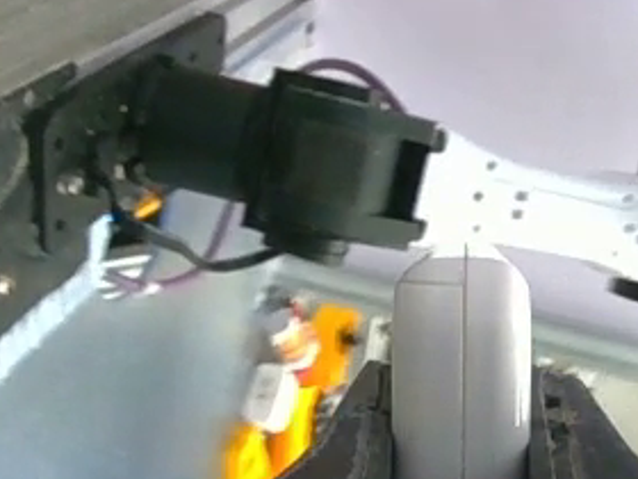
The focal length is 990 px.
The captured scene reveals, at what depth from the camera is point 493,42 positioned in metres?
0.77

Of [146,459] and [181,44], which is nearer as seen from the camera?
[181,44]

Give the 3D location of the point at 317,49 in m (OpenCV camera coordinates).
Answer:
(0.002, -0.155, 0.821)

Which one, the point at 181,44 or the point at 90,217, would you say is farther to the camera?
the point at 181,44

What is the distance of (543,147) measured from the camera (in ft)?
2.60

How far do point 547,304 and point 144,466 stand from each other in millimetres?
367

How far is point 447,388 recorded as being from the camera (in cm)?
11.4

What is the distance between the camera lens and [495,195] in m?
0.52

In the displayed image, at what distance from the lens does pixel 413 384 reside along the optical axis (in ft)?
0.38

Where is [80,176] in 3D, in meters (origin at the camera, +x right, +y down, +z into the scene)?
(-0.106, -0.028, 0.478)

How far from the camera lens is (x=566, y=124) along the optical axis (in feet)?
2.55

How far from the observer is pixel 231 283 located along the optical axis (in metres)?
0.78

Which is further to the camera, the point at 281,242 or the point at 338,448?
the point at 281,242

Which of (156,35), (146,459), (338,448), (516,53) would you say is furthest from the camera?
(516,53)

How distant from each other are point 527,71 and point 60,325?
42.6 centimetres

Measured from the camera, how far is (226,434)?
2.845ft

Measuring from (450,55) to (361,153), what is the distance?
1.110 feet

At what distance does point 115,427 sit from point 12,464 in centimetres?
12.0

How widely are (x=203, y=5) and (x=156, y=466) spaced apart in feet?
1.04

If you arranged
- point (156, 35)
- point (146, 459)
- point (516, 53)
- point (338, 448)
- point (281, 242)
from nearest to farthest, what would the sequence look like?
point (338, 448), point (281, 242), point (156, 35), point (146, 459), point (516, 53)

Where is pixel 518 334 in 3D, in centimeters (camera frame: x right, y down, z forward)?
(2.4, 1.1, 11.6)

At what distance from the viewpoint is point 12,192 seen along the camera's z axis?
443 mm

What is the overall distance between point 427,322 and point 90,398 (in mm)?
481
